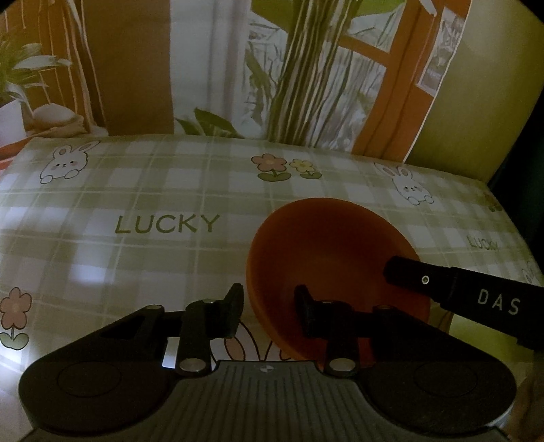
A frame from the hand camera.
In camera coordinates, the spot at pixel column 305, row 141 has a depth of 14.9 in.
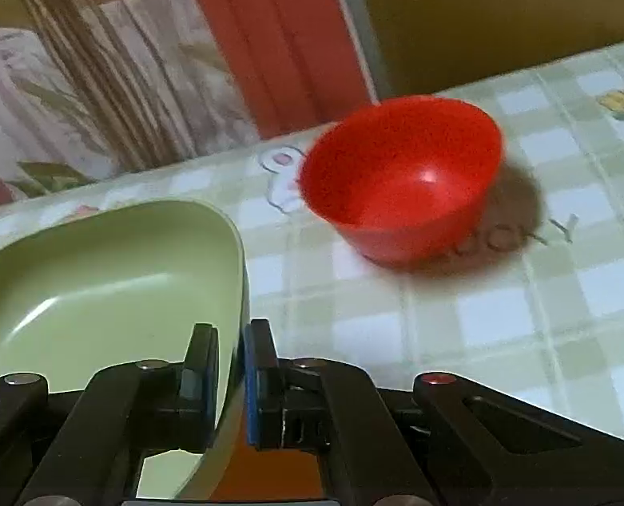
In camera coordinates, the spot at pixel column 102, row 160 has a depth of 21.6 in.
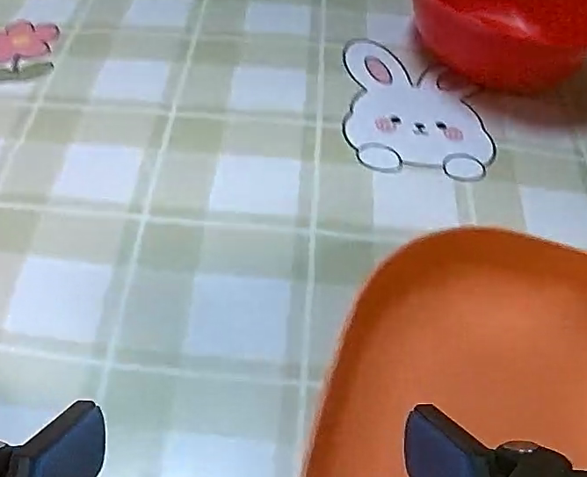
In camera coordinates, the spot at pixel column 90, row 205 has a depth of 9.9 in.
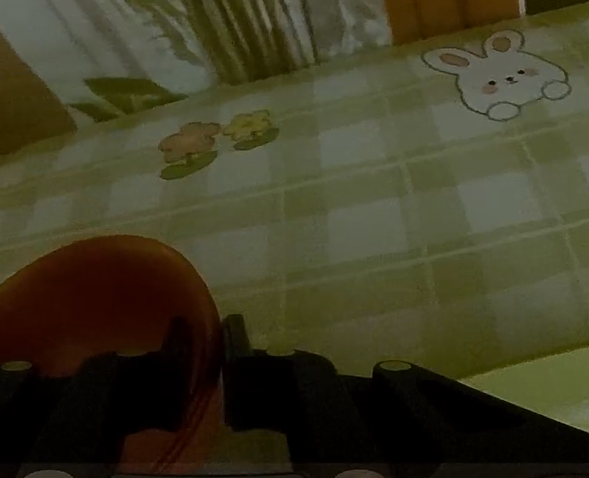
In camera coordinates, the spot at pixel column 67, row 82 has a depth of 15.7 in.
